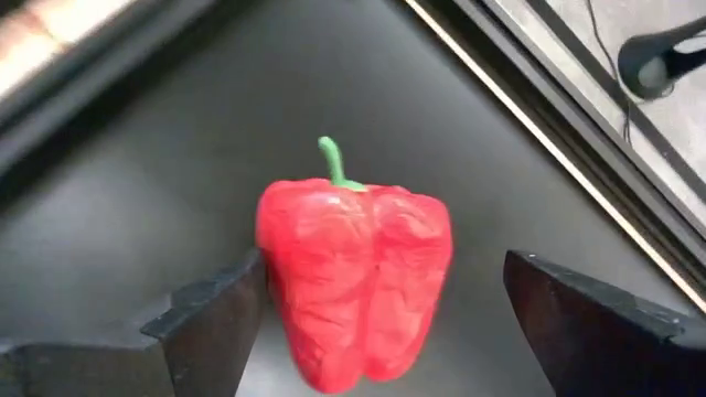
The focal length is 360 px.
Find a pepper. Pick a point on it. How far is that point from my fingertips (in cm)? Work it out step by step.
Where the fingertips would meet: at (389, 264), depth ≈ 11.0 cm
Pepper: at (354, 237), depth ≈ 9.6 cm
Forward = object depth − fingertip depth = 9.6 − 11.0 = -1.4 cm
Right of the fingertips ≈ -1.1 cm
Down from the fingertips ≈ -0.9 cm
Straight-line distance = √(forward² + right² + down²) = √((-1.4)² + (-1.1)² + (-0.9)²) = 2.0 cm
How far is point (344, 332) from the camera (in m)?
0.102
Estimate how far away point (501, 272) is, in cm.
19.0
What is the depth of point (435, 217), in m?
0.107
